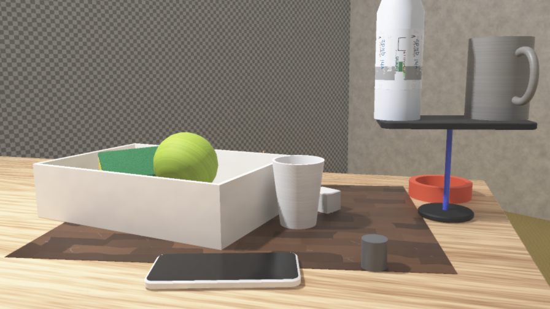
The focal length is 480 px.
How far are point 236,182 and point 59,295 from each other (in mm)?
216

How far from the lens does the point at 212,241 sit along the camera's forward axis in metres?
0.544

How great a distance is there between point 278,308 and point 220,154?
38.1 cm

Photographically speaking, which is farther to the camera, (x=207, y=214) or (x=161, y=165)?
(x=161, y=165)

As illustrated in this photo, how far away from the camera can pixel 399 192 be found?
0.787 meters

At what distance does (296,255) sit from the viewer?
503 mm

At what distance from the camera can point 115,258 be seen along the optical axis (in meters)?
0.520

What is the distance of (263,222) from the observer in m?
0.630

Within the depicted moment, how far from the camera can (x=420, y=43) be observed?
2.008 feet

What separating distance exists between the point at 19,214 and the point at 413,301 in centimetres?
55.1

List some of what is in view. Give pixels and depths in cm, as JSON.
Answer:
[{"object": "cap", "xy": [374, 252], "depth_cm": 47.6}, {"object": "mug", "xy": [501, 78], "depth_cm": 60.2}, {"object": "cup", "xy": [298, 189], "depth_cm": 59.4}]

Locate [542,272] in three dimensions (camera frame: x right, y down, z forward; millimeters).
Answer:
(1342, 592, 2419)

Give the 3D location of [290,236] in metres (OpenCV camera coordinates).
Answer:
(0.019, 0.099, 0.581)

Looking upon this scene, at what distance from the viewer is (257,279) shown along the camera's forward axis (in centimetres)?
44.5

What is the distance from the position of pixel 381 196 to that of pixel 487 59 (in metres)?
0.261

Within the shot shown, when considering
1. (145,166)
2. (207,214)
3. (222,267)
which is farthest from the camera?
(145,166)

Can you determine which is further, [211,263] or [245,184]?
[245,184]

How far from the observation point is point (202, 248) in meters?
0.546
